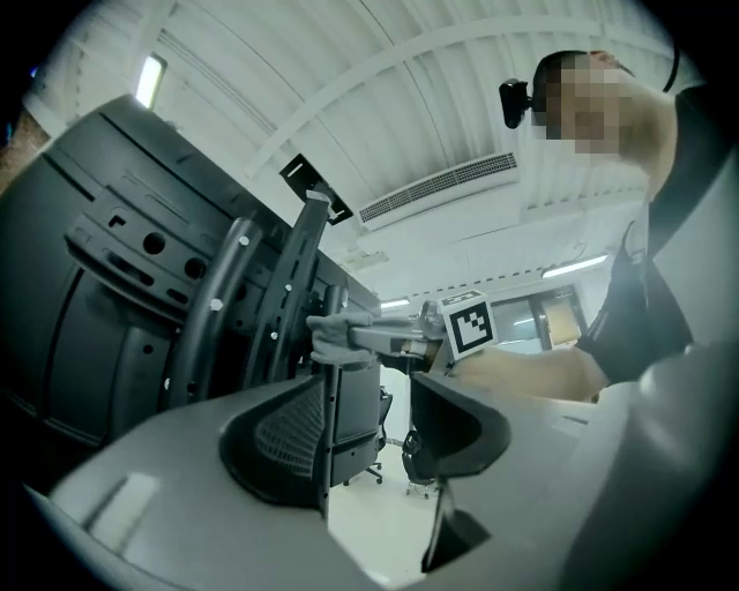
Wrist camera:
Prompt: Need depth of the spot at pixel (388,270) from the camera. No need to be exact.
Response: around 10 feet

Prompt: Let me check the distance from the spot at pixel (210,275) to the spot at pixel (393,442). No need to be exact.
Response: around 13 feet

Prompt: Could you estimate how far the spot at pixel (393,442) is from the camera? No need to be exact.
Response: around 9 feet

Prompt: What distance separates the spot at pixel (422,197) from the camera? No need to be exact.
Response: around 4 feet

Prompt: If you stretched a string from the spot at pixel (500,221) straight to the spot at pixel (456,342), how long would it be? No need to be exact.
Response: around 6 feet

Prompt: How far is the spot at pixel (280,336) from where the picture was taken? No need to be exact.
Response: around 1 foot

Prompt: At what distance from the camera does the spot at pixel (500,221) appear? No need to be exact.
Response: around 5 feet

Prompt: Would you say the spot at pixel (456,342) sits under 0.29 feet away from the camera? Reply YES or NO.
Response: NO

